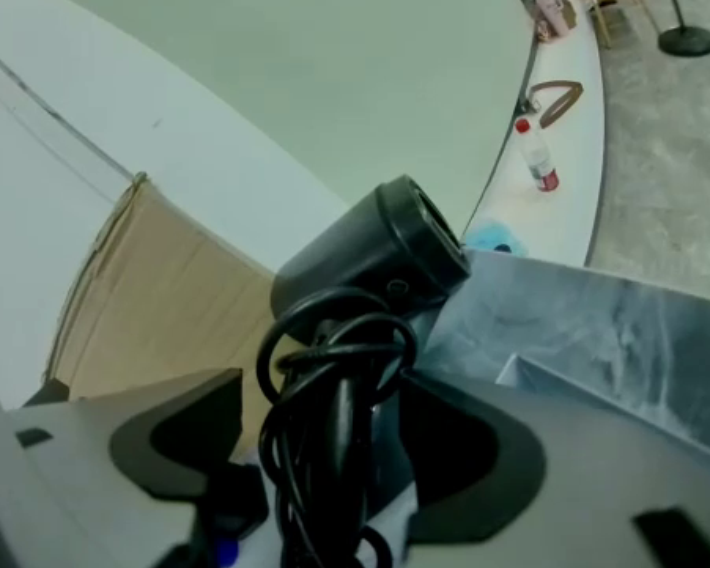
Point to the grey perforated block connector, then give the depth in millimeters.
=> Not in the image.
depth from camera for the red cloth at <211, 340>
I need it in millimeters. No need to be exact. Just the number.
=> No red cloth in this image.
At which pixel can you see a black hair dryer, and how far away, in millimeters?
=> <370, 272>, 120 mm
